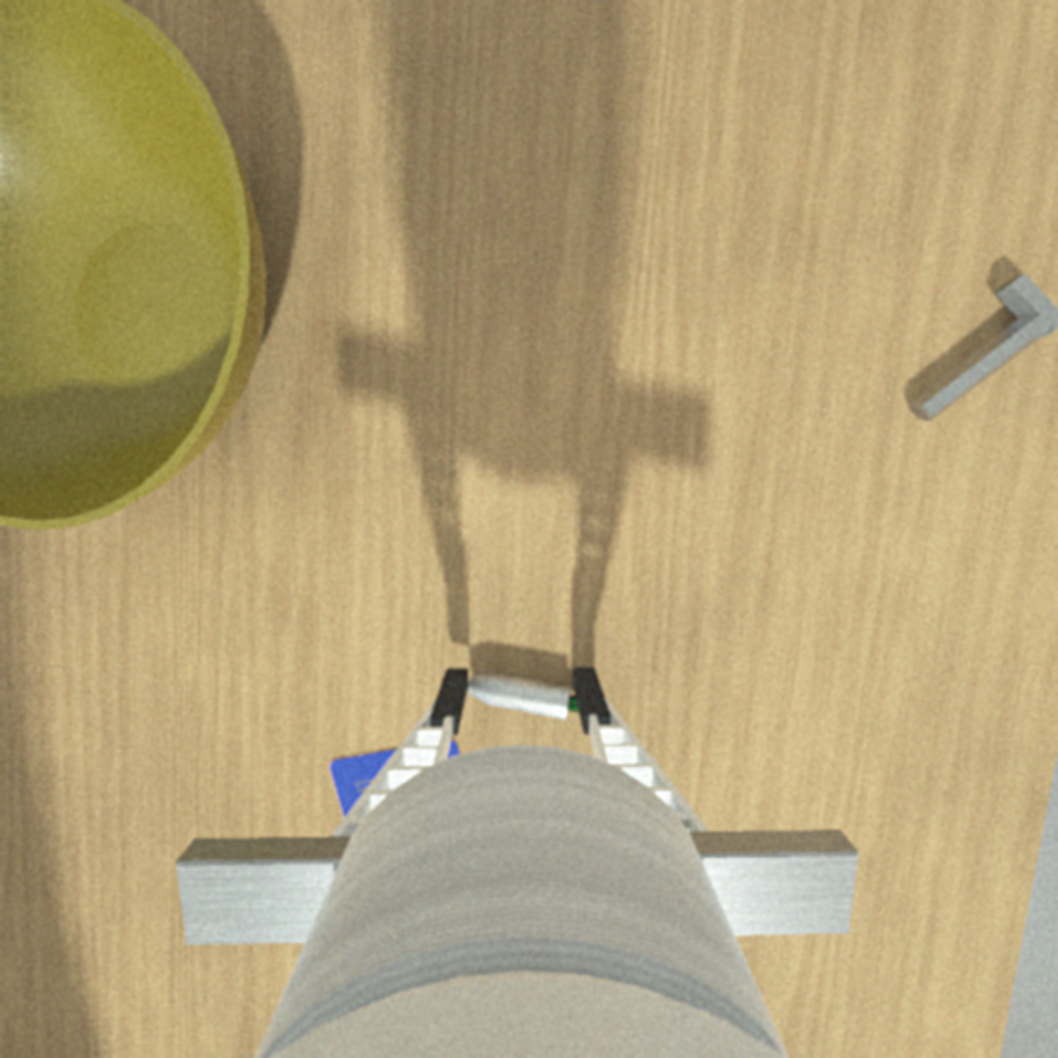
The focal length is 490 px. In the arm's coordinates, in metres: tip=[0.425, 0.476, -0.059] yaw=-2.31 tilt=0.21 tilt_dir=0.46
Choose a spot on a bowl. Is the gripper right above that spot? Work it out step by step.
Bowl: pixel (114, 263)
Where the gripper would land: (524, 670)
Gap right in the picture: about -0.158 m
Gap up in the picture: about 0.150 m
Picture right, in the arm's axes = (cos(yaw), sin(yaw)) = (cos(-2.31), sin(-2.31)) = (-0.674, -0.739)
Picture up, in the arm's axes = (-sin(yaw), cos(yaw)) = (0.739, -0.674)
Move = gap right * picture right + gap up * picture up = -0.158 * (-0.674, -0.739) + 0.150 * (0.739, -0.674) = (0.217, 0.016) m
New position = tip + move = (0.425, 0.476) + (0.217, 0.016) = (0.642, 0.492) m
Distance to move = sqrt(0.217^2 + 0.016^2) = 0.218 m
Lined up (within 0.02 m)? 0.218 >= 0.02, so no
